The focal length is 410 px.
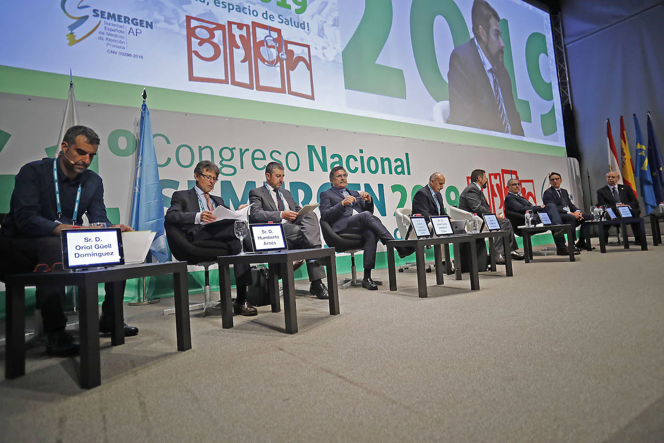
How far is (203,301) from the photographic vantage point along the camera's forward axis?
3221 millimetres

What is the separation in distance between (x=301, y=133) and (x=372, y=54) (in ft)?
5.40

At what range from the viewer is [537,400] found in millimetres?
1036

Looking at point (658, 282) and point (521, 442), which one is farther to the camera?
point (658, 282)

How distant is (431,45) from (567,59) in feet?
15.7

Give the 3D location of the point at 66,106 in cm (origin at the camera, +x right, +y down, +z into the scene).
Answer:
(-209, -90, 324)

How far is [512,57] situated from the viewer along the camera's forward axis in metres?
7.26

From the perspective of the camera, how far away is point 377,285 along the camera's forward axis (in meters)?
3.75

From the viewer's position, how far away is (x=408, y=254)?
3918 mm

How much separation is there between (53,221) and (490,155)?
242 inches

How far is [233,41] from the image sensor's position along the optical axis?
14.2 feet

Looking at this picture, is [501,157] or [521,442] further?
[501,157]

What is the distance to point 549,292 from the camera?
106 inches

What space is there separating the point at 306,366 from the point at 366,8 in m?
5.16

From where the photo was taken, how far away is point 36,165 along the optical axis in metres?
2.05

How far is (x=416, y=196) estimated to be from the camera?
429cm

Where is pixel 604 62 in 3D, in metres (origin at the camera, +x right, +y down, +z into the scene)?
(5.54, -3.24, 8.38)

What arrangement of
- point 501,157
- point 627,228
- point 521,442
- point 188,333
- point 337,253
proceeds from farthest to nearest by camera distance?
1. point 627,228
2. point 501,157
3. point 337,253
4. point 188,333
5. point 521,442

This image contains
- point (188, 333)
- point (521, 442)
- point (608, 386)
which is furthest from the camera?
point (188, 333)

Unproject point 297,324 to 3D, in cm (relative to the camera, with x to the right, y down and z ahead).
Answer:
(-18, 54, 217)

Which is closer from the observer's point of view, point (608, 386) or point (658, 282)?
point (608, 386)

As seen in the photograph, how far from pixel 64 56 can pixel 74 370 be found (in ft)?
9.92

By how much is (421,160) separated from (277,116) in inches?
88.2
